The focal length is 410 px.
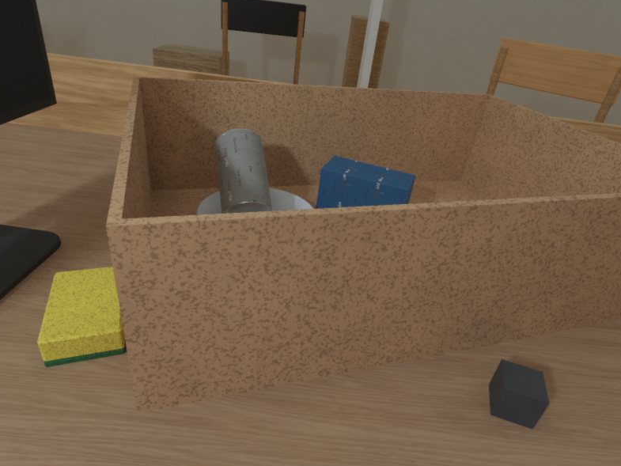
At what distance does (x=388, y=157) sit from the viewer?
28.93 inches

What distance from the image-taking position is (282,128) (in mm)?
644

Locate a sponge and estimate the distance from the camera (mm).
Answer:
(81, 318), 354 mm

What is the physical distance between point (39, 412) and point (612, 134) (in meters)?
1.121

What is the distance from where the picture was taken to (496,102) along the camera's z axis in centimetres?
71.8

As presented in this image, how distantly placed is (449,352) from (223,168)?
0.351 meters

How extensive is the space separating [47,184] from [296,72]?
5.862 feet

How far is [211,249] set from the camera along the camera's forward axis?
260 mm

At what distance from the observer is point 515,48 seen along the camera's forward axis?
148.0 cm

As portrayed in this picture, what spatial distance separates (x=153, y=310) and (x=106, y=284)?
0.511 feet

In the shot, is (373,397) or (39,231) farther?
(39,231)

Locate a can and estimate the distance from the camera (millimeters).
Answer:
(242,172), 523 millimeters

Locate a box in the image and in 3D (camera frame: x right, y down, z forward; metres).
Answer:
(361, 185), at (0.074, -0.069, 0.587)

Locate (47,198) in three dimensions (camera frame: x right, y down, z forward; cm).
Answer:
(-37.5, -4.9, 57.9)

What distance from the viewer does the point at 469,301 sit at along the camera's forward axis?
1.230 ft

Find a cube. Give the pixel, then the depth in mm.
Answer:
(517, 394), 333 mm

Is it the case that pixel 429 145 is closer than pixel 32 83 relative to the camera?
No

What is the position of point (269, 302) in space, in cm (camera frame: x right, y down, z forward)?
(-3.0, 5.1, 29.9)

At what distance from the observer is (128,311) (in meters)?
0.265

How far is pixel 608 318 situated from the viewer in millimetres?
479

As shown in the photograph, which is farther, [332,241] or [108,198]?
[108,198]
